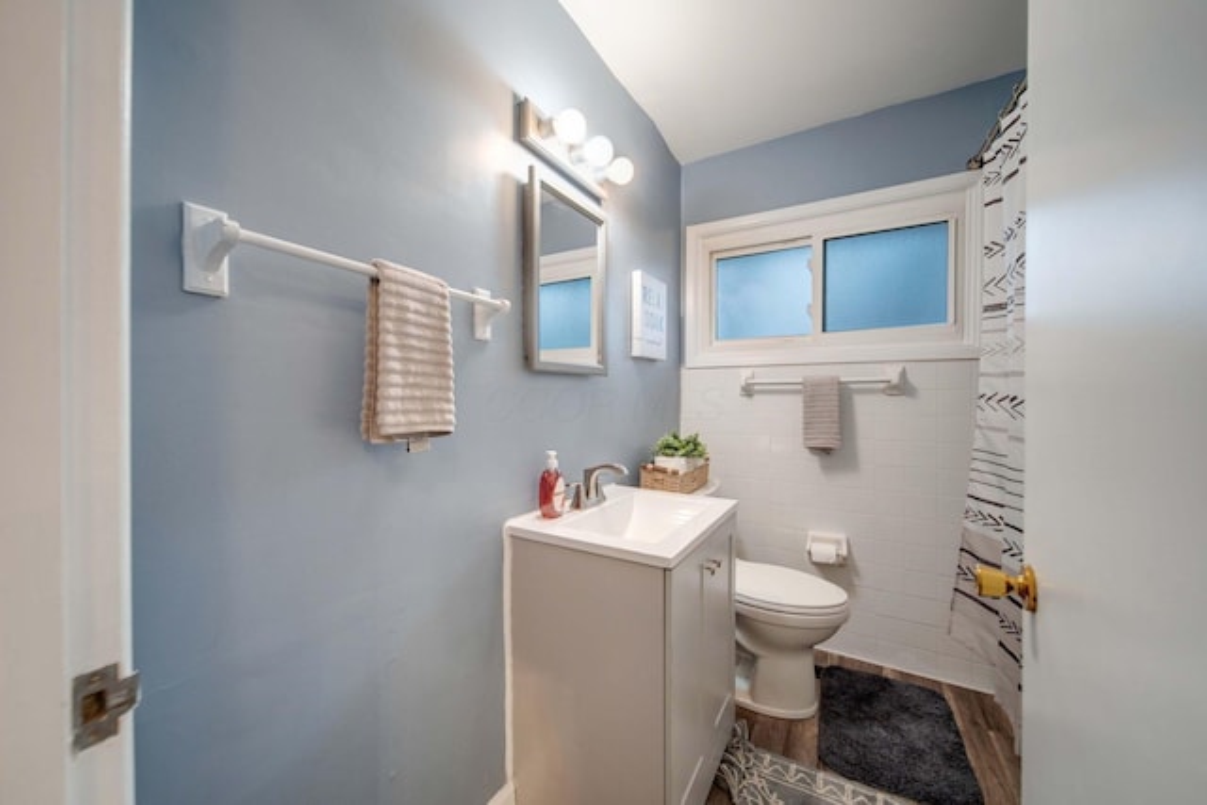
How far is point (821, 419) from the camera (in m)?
1.999
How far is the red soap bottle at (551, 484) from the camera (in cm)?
129.0
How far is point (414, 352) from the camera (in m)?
0.861
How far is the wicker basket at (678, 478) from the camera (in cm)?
186.9
